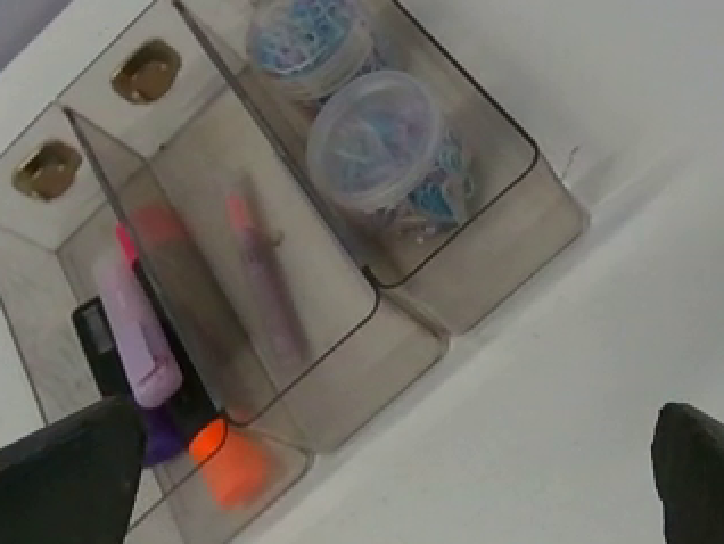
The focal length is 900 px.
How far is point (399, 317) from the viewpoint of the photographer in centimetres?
34.3

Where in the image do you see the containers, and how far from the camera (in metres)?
(499, 228), 0.331 metres

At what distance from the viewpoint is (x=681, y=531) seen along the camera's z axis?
129mm

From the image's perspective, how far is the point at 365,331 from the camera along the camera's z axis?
1.103 feet

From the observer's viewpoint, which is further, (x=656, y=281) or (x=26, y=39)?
(x=26, y=39)

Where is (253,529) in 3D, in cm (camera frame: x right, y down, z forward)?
(-4.7, 11.4, 39.4)

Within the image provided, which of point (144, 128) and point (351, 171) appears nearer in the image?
point (351, 171)

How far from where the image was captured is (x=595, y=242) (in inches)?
14.26

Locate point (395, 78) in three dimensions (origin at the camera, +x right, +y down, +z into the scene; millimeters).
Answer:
(14, -81, 382)

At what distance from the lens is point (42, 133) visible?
1.581 feet

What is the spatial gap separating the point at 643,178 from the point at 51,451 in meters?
0.295

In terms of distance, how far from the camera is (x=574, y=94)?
1.292 ft

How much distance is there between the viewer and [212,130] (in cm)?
50.4

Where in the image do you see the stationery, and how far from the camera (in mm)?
[146,353], 420 mm

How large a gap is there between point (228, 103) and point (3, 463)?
16.10 inches

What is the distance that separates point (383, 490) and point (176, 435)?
109mm

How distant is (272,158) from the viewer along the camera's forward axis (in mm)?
473

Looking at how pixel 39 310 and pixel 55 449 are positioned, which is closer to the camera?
pixel 55 449

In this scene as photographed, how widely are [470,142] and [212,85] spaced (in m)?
0.171
